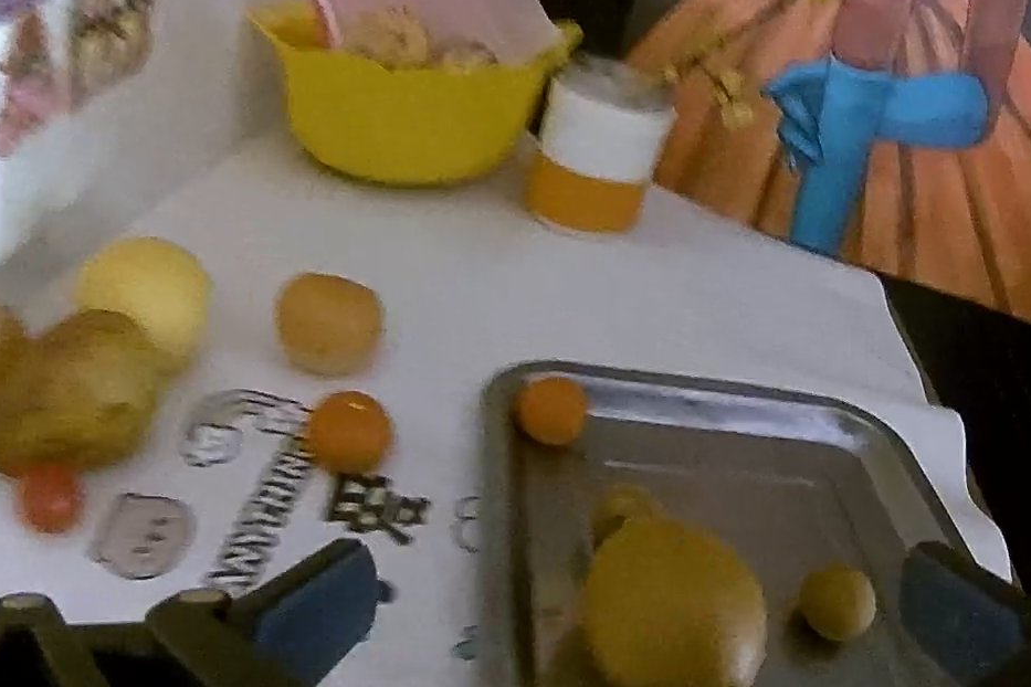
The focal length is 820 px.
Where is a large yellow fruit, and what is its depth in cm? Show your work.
Location: (672, 613)
Opposite edges: (583, 579), (762, 658)
Apparent size = √((762 − 583)² + (658 − 579)²) = 196 px
True size ≈ 5.9 cm
Distance = focal length × true size / apparent size = 820 × 5.9 / 196 = 24.7 cm
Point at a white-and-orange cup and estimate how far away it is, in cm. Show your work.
Location: (595, 157)
Opposite edges: (565, 229), (625, 64)
Apparent size = √((625 − 565)² + (229 − 64)²) = 176 px
True size ≈ 11.6 cm
Distance = focal length × true size / apparent size = 820 × 11.6 / 176 = 54.0 cm
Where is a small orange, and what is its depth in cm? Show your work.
Location: (548, 411)
Opposite edges: (513, 399), (585, 421)
Apparent size = √((585 − 513)² + (421 − 399)²) = 75 px
True size ≈ 3.1 cm
Distance = focal length × true size / apparent size = 820 × 3.1 / 75 = 33.9 cm
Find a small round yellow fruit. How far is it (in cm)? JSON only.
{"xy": [838, 601], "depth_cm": 28.1}
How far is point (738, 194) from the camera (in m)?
0.897
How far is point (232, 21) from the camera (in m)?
0.441
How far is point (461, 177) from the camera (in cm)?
52.0
